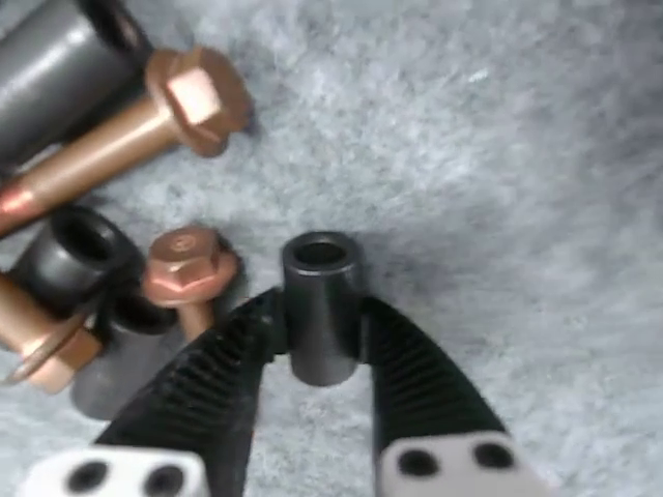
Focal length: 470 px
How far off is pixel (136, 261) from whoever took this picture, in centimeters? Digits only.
12.2
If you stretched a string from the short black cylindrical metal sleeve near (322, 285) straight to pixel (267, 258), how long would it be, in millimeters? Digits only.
22
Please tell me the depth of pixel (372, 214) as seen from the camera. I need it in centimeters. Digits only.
11.3
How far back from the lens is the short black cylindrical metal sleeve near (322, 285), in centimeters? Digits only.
10.4
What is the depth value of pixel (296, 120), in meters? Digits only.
0.102
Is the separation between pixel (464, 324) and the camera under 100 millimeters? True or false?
false
